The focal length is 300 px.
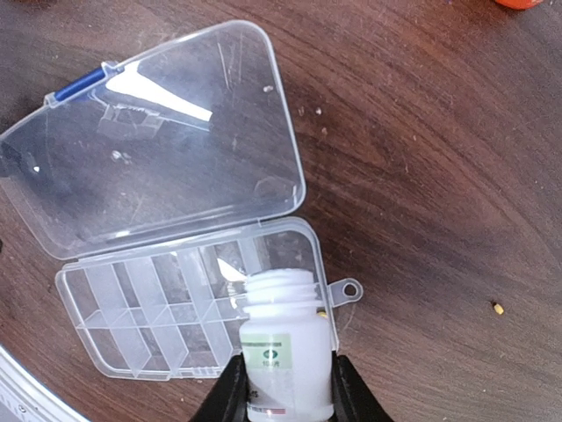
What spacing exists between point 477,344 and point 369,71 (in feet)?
0.48

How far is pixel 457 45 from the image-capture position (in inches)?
3.90

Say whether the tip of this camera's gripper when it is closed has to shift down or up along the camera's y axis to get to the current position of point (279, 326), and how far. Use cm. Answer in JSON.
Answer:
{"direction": "up", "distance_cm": 2.3}

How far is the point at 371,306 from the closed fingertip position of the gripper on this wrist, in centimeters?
5.0

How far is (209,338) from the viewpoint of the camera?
131 mm

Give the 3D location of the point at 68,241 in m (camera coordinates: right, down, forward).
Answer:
(-0.116, 0.017, 0.129)

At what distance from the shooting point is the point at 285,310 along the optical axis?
0.08m

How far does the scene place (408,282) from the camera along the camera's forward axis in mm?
121

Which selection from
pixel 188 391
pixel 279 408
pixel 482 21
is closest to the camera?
pixel 279 408

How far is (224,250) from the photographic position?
0.400 feet

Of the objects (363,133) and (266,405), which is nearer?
(266,405)

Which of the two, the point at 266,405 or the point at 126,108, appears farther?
the point at 126,108

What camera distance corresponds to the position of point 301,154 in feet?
0.37

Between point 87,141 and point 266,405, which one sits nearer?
point 266,405

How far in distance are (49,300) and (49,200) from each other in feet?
0.22

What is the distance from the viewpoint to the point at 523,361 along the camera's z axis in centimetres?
12.8

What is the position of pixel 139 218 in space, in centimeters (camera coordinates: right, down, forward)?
(-6.5, 0.4, 12.3)

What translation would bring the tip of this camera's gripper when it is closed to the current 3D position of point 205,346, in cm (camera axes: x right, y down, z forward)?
(-4.1, 1.3, 4.0)

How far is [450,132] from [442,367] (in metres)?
0.12

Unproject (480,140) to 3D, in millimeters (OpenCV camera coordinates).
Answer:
(84, -30, 107)

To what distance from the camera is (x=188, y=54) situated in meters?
0.11

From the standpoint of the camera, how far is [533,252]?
4.50 inches

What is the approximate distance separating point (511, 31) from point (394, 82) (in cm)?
7.2

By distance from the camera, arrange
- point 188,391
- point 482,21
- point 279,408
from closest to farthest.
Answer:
point 279,408
point 482,21
point 188,391

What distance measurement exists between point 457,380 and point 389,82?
0.16 m

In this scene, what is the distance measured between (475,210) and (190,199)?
123 mm

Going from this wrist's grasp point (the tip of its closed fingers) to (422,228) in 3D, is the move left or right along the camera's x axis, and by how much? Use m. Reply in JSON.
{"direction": "right", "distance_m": 0.056}
